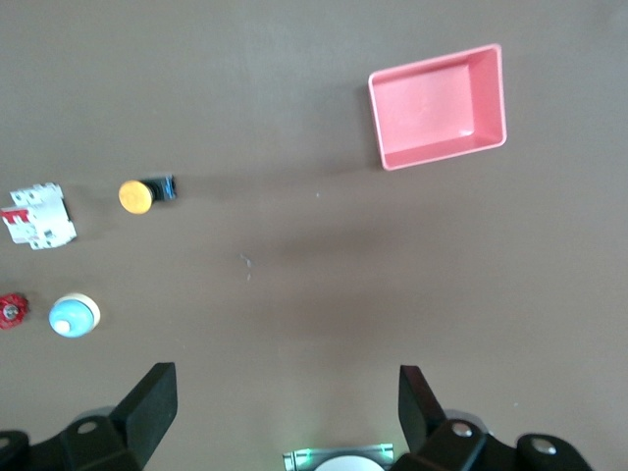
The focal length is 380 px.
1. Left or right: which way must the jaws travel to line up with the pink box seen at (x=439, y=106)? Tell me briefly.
Right!
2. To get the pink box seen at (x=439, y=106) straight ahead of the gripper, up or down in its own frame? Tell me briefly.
Shift up.
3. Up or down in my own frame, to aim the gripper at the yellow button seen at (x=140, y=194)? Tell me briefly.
The gripper should go up.
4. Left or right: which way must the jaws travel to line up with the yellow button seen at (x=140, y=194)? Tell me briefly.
Left!
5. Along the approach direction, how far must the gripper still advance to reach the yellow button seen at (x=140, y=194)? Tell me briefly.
Looks like 29.3 centimetres.
